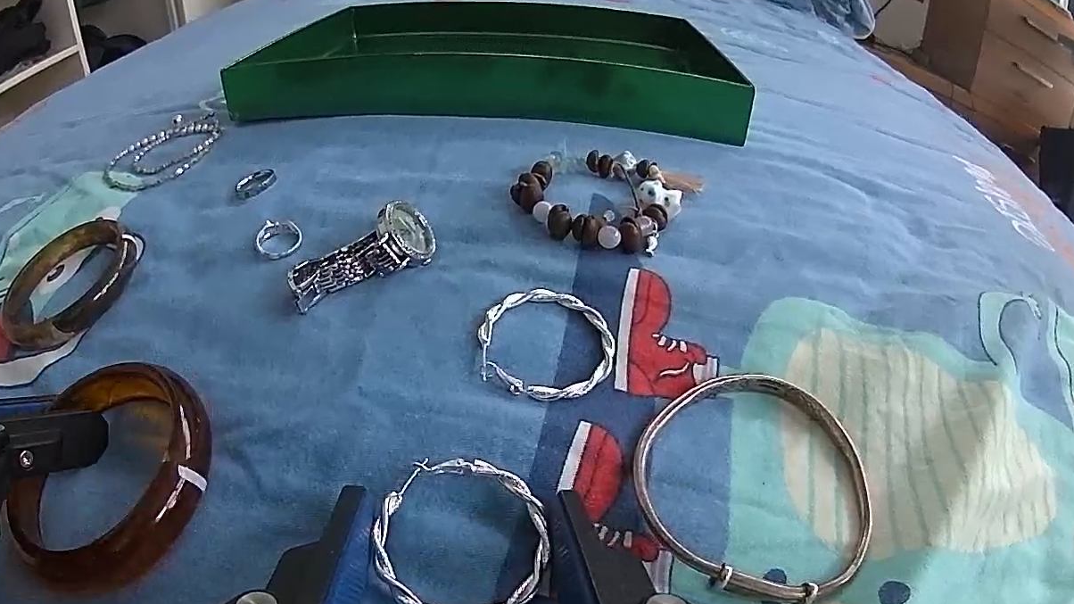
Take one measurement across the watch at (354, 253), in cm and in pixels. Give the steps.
Real span ≈ 5.3 cm
Endpoints: (287, 281), (429, 224)
Apparent span = √((429 − 287)² + (281 − 224)²) = 153 px
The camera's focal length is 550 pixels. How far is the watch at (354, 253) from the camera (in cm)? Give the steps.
Distance from the camera = focal length × real span ÷ apparent span = 550 × 5.3 ÷ 153 = 19.1 cm
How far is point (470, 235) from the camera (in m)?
0.191
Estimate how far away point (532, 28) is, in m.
0.404
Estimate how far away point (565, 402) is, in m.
0.142
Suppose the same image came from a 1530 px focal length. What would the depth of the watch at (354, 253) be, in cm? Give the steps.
Distance from the camera = focal length × real span ÷ apparent span = 1530 × 5.3 ÷ 153 = 53.0 cm
